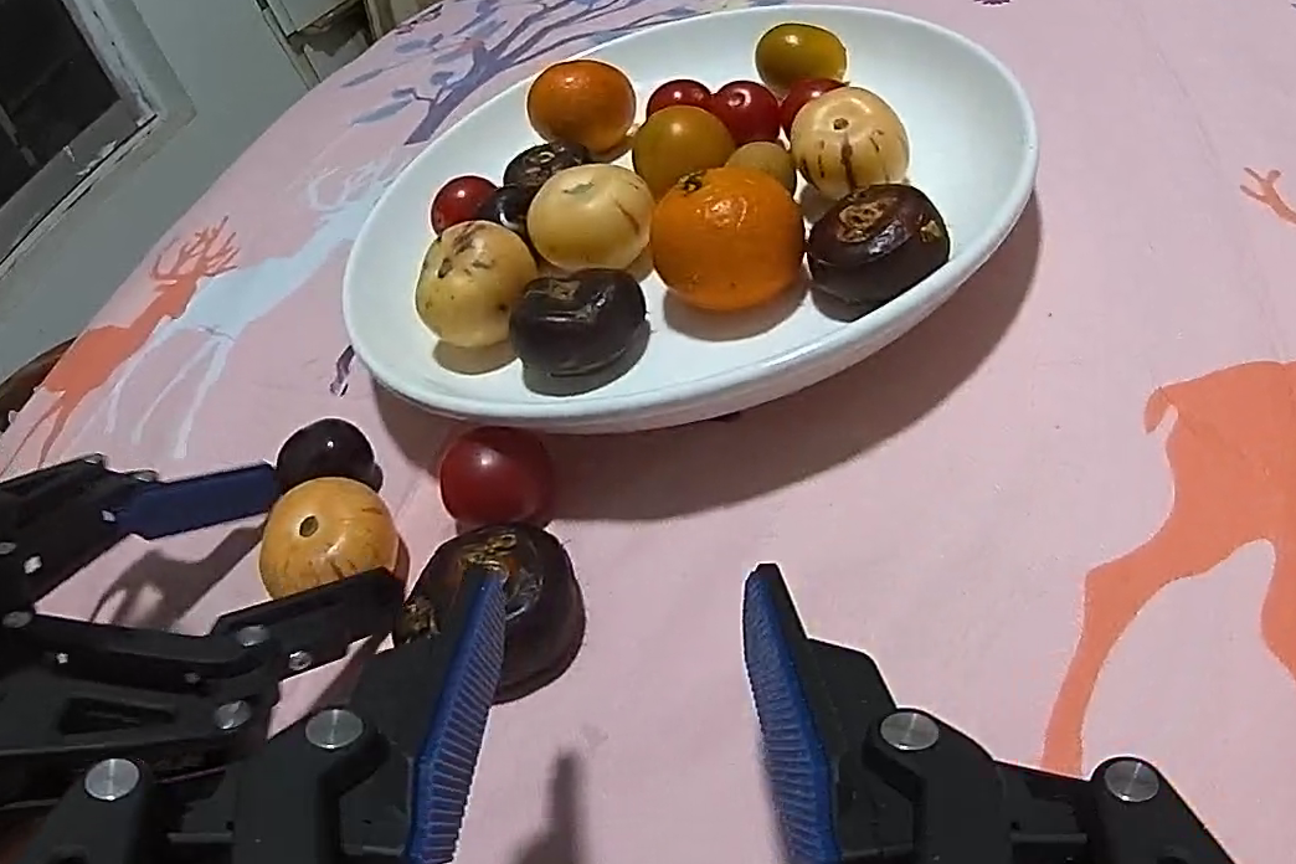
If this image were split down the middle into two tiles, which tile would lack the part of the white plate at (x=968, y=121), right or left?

left

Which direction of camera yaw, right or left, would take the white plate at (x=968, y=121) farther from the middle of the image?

left

